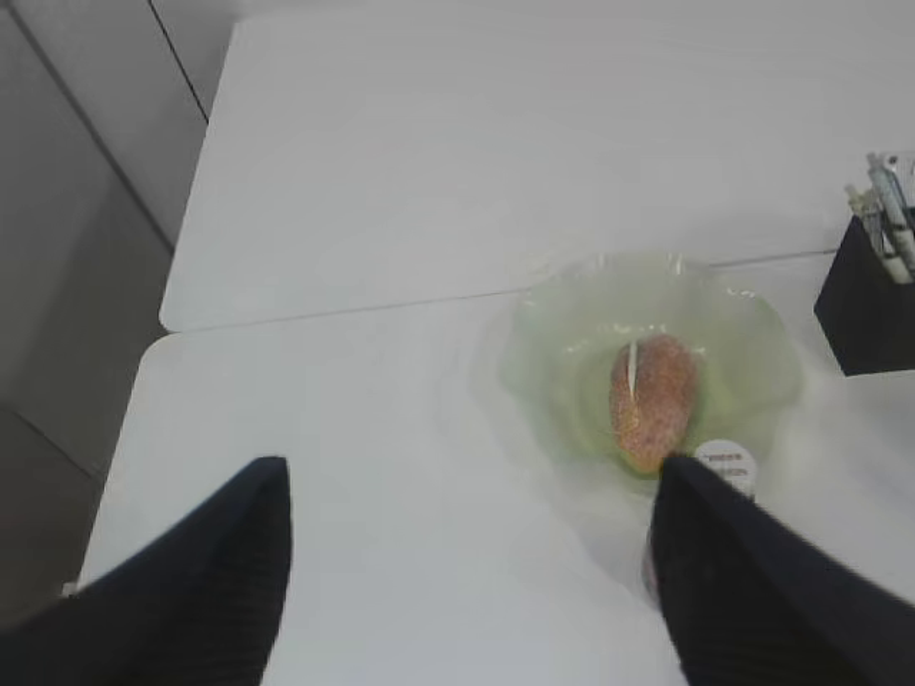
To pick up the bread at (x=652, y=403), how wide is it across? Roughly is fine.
6 centimeters.
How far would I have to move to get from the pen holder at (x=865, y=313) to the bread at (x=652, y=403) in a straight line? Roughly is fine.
18 centimeters.
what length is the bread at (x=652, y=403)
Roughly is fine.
11 centimeters.
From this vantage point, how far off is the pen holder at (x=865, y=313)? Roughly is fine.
52 centimeters.
